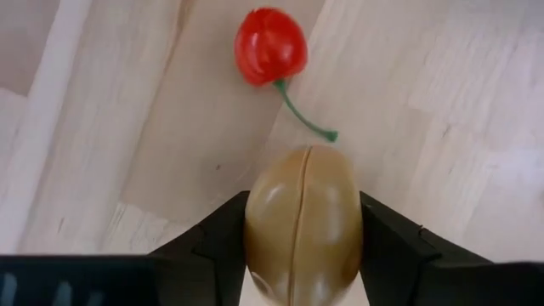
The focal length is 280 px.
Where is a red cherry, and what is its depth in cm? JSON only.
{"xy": [270, 47], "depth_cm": 8.9}
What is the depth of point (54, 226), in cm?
10.9
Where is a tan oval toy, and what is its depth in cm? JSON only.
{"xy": [302, 223], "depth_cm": 7.2}
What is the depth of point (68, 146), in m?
0.11
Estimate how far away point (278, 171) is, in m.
0.08
